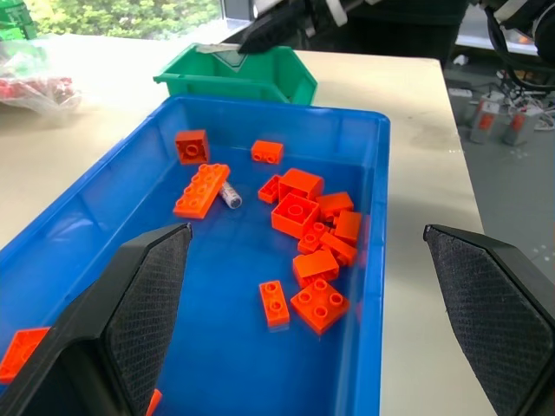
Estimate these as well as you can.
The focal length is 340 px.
The camera's distance to the spot at (141, 159) is greater than its distance to the spot at (19, 261) by 4 inches.
Straight-line distance, the spot at (124, 322) to the long orange brick @ (201, 190): 9 inches.
Subtracting the depth of the spot at (541, 369) from that of the spot at (316, 171) gives 11 inches.
In this image, the depth of the long orange brick @ (201, 190) is roughly 12 inches.
